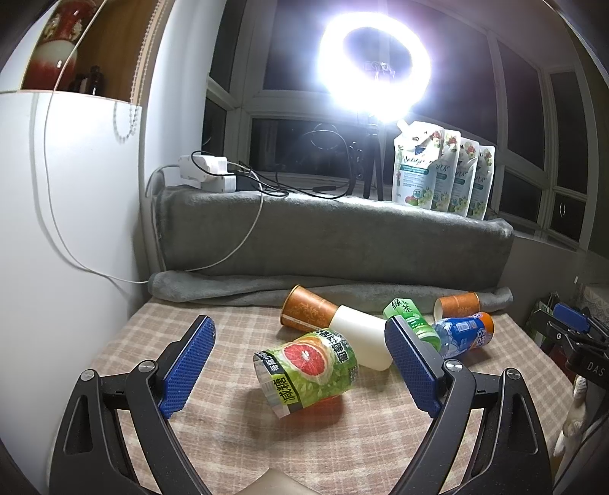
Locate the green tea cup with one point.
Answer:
(408, 316)

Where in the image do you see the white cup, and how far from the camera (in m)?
[361,340], 0.278 m

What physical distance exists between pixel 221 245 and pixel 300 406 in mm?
322

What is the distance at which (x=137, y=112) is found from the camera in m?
0.318

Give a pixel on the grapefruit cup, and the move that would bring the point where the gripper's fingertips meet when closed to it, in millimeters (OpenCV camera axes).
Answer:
(308, 371), offset (9, 79, 76)

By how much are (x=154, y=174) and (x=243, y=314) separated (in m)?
0.356

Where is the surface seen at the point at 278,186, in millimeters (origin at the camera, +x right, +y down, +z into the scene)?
(-43, -131, 443)

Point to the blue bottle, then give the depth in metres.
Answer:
[462, 334], 0.276 metres

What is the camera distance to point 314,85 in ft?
3.054

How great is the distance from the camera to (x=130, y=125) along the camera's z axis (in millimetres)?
312

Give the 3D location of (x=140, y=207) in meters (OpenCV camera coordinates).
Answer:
(-0.340, -0.097, 0.407)

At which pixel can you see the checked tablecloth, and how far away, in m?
(228, 437), 0.178 m

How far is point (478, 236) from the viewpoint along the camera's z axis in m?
0.410

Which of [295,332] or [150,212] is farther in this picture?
[150,212]

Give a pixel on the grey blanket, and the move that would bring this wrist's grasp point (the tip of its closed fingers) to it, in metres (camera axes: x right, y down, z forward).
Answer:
(342, 240), offset (0.078, -0.059, 0.294)

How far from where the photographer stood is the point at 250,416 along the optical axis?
0.210 meters

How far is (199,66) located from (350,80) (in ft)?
1.472

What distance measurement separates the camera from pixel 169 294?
38.3 cm

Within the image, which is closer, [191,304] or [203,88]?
[191,304]

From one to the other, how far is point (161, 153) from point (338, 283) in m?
0.488

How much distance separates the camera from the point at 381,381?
272 mm

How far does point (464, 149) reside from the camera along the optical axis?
471 mm

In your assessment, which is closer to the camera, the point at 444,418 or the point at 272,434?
the point at 444,418
